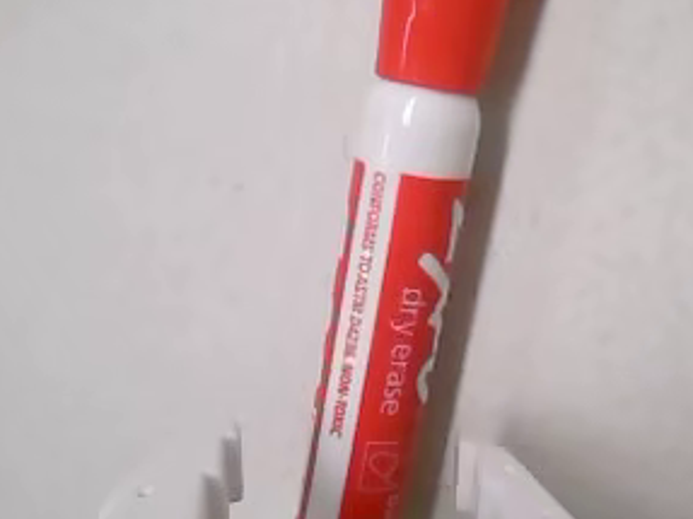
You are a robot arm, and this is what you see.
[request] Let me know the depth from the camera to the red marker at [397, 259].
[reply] About 129 millimeters
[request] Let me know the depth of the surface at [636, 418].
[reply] About 139 millimeters
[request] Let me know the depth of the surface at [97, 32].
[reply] About 154 millimeters
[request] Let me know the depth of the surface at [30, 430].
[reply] About 182 millimeters
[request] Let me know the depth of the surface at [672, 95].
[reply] About 126 millimeters
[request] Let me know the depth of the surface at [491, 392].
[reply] About 144 millimeters
